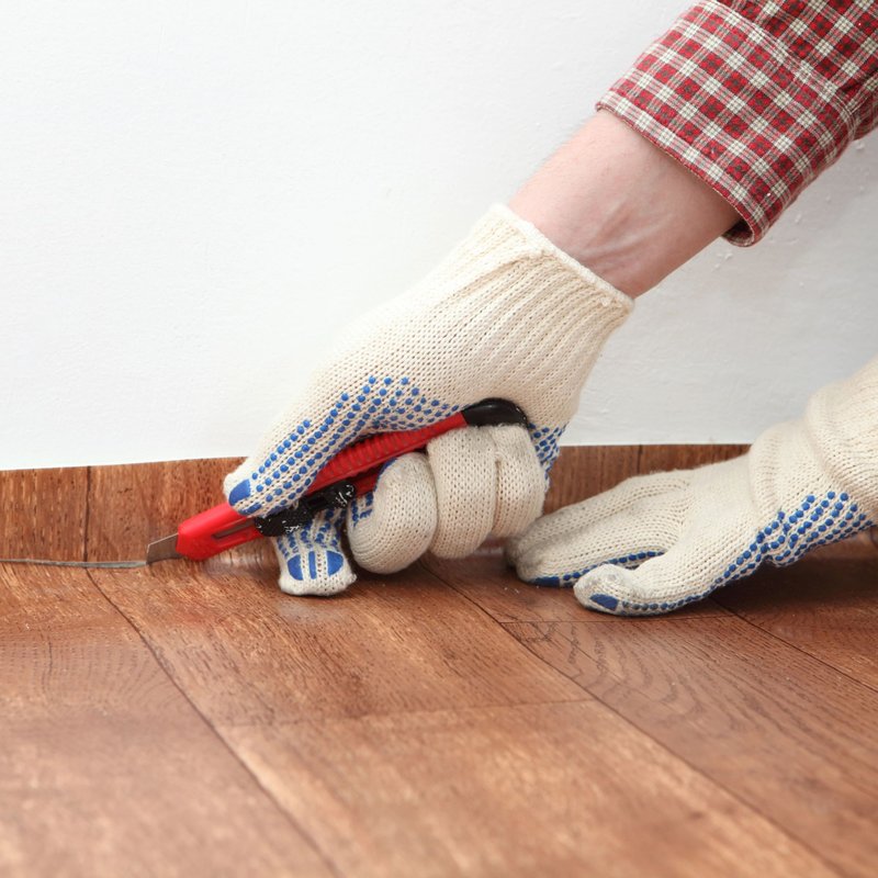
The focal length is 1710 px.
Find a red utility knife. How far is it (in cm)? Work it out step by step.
Location: (324, 488)
Opposite edges: (146, 561), (511, 403)
Apparent size = √((511 - 146)² + (561 - 403)²) = 398 px
Actual size ≈ 15.5 cm
Depth = focal length · actual size / apparent size = 1710 · 15.5 / 398 = 66.6 cm
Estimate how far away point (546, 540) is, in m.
0.704
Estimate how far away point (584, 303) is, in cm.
66.1
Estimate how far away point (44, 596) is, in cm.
64.5
